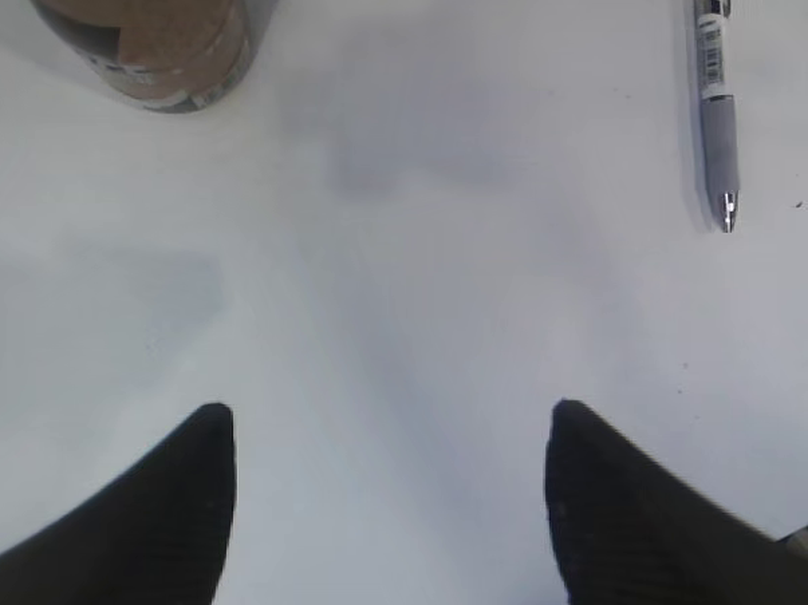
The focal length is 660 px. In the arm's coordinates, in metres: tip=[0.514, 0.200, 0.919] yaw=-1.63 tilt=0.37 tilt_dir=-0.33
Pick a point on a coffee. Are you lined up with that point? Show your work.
Coffee: at (152, 38)
Spot straight below the gripper: (348, 351)
Offset right in the picture ≈ -0.059 m
Offset up in the picture ≈ 0.096 m
Picture right, in the arm's axes = (cos(yaw), sin(yaw)) = (cos(-1.63), sin(-1.63)) = (-0.059, -0.998)
Picture up, in the arm's axes = (-sin(yaw), cos(yaw)) = (0.998, -0.059)
Move = offset right × picture right + offset up × picture up = -0.059 × (-0.059, -0.998) + 0.096 × (0.998, -0.059) = (0.099, 0.053) m
Target = tip + move = (0.514, 0.200) + (0.099, 0.053) = (0.613, 0.253) m
Distance to move = √(0.099² + 0.053²) = 0.112 m
Lined up (within 0.02 m)? 0.112 ≥ 0.02, so no
